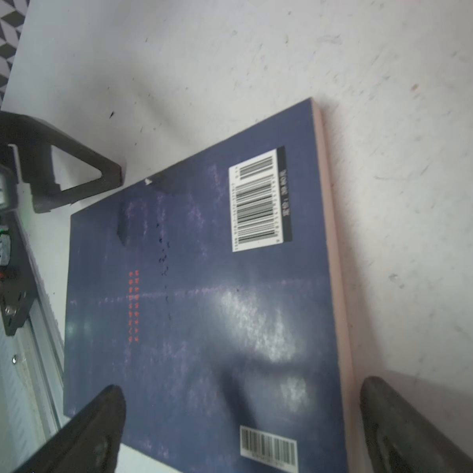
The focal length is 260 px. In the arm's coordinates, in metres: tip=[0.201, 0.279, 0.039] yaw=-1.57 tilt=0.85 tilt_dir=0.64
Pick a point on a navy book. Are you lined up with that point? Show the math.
Navy book: at (205, 321)
Where the gripper would land if it went straight down: (244, 383)
Gap right in the image ~ -0.021 m
Gap up in the image ~ 0.023 m
Image right, in the arm's axes = (cos(yaw), sin(yaw)) = (cos(-1.57), sin(-1.57)) = (0.001, -1.000)
Image up, in the arm's axes = (-sin(yaw), cos(yaw)) = (1.000, 0.001)
Move = gap right * image right + gap up * image up = -0.021 * (0.001, -1.000) + 0.023 * (1.000, 0.001) = (0.023, 0.021) m
New position = tip + move = (0.201, 0.279) + (0.023, 0.021) = (0.224, 0.300) m
Length of the move = sqrt(0.023**2 + 0.021**2) = 0.031 m
Lined up (within 0.02 m)? 0.031 >= 0.02, so no
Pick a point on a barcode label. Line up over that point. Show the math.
Barcode label: at (255, 181)
Where the gripper would land if it went straight down: (244, 383)
Gap right in the image ~ 0.008 m
Gap up in the image ~ 0.080 m
Image right, in the arm's axes = (cos(yaw), sin(yaw)) = (cos(-1.57), sin(-1.57)) = (0.001, -1.000)
Image up, in the arm's axes = (-sin(yaw), cos(yaw)) = (1.000, 0.001)
Move = gap right * image right + gap up * image up = 0.008 * (0.001, -1.000) + 0.080 * (1.000, 0.001) = (0.080, -0.008) m
New position = tip + move = (0.201, 0.279) + (0.080, -0.008) = (0.281, 0.271) m
Length of the move = sqrt(0.080**2 + (-0.008)**2) = 0.080 m
Lined up already (within 0.02 m)? 0.080 >= 0.02, so no
